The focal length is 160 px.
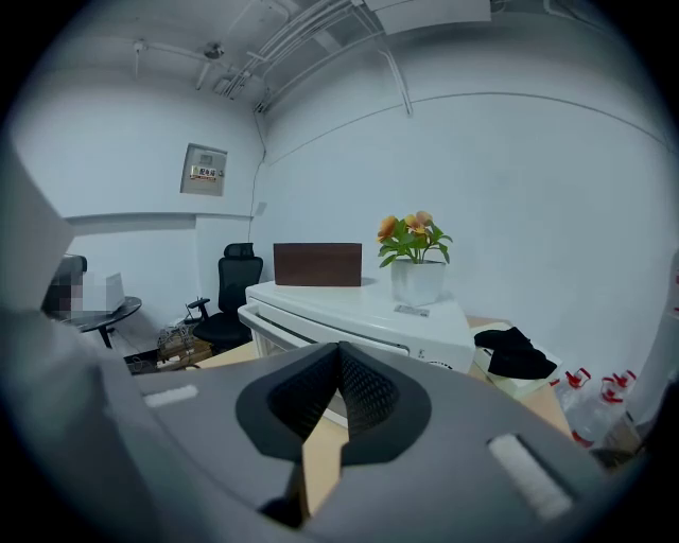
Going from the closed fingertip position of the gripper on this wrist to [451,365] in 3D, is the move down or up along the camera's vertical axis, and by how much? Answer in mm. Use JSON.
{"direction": "down", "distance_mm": 56}

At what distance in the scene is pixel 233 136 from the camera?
55.87 inches

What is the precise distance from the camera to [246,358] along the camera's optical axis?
0.440 meters

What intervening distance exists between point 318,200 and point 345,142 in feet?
1.751

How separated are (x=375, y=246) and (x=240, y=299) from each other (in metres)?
1.376

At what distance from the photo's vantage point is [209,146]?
1245 millimetres

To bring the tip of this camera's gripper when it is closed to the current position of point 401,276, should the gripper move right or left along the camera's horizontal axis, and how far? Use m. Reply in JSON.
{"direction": "right", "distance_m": 0.104}

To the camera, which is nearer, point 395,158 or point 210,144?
point 395,158

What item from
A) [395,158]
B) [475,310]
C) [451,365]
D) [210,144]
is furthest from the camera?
[210,144]

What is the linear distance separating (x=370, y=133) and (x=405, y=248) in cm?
123.0

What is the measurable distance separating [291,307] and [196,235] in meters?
1.851

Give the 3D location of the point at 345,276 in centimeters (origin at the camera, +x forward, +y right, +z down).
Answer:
(35.0, 1.3, 2.3)

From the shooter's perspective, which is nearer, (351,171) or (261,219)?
(351,171)

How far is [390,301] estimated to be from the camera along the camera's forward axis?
257mm

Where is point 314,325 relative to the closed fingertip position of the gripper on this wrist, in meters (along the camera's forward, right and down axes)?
(0.121, -0.030, 0.035)

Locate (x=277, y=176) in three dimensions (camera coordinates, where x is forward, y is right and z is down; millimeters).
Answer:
(1634, -711, -1022)

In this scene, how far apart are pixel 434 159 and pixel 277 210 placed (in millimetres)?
1535

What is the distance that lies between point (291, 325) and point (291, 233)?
55.93 inches

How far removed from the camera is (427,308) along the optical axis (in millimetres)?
221

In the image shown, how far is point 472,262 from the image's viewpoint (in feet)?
2.383

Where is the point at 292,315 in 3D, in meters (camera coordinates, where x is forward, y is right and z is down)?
(0.255, -0.079, 0.083)

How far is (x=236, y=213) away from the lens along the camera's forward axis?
163.9cm

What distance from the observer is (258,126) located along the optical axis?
1.614m

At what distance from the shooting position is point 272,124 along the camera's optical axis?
163.9 cm

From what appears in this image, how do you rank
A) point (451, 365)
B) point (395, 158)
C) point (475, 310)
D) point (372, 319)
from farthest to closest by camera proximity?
1. point (395, 158)
2. point (475, 310)
3. point (372, 319)
4. point (451, 365)

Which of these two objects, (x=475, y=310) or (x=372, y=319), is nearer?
(x=372, y=319)

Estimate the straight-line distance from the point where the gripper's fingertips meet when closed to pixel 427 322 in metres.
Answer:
0.140
